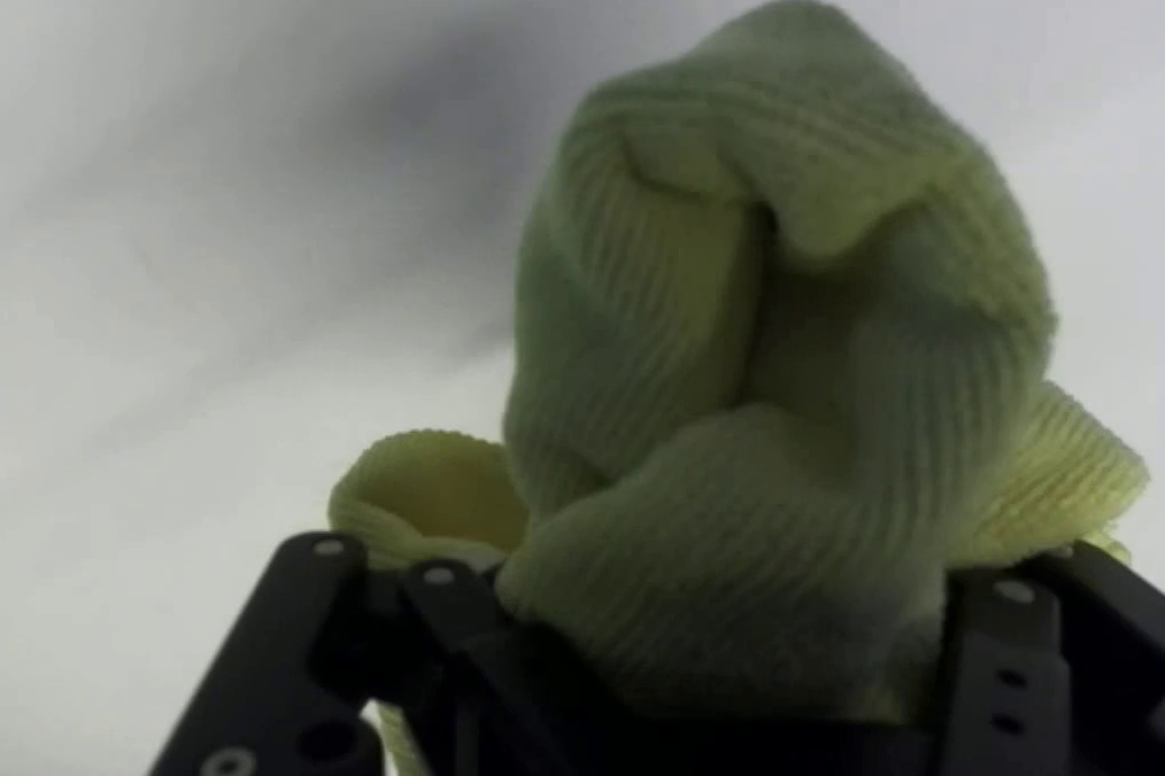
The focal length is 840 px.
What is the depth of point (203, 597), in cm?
30.7
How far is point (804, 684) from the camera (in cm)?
9.3
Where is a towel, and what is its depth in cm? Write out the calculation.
Position in the image: (795, 439)
Opposite edges: (617, 693), (972, 138)
Size in the image = sqrt((972 - 617)^2 + (693 - 138)^2) = 659 px
Actual size: about 6.6 cm
Distance from the camera = focal length * actual size / size in the image = 840 * 6.6 / 659 = 8.4 cm
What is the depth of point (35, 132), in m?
0.23
